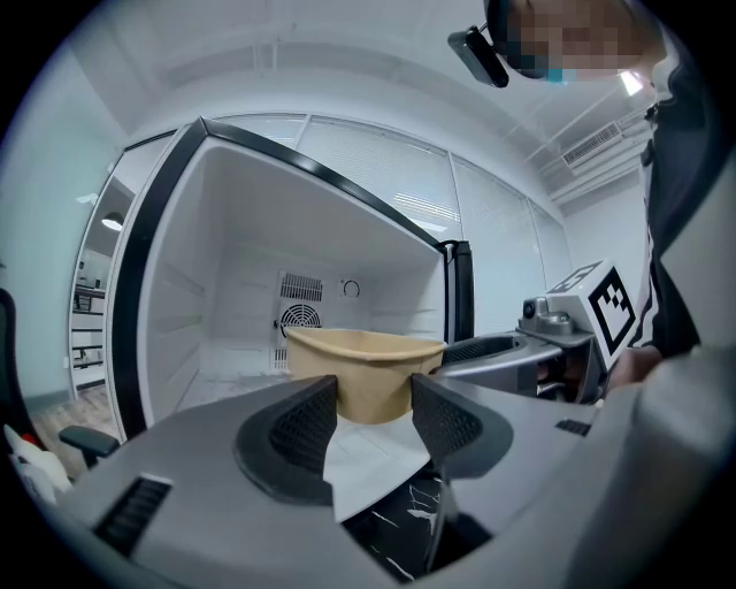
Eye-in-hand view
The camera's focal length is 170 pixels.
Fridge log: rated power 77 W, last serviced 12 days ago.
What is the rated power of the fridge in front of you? The fridge's rated power is 77 W.
Relative to the camera, is the point at (367, 186) nearer than the point at (492, 257)? Return a boolean. true
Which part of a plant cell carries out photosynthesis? Photosynthesis takes place in the chloroplasts.
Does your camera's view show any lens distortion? Yes, it has a strong fisheye effect, with curved lines and dark corners.
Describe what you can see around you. A gripper is holding a tan bowl-like container in front of an open, mostly empty fridge with a white interior and dark edges. A person stands on the right, near a second gripper-like device with a black-and-white marker cube. The room has pale walls, glass panels with blinds and part of a black chair on the left.
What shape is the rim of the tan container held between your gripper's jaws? The rim looks rounded, though it appears squashed by the grip.
Let me know the depth of the point at (369, 397). In cm, please. Leave out the unit. 9.3
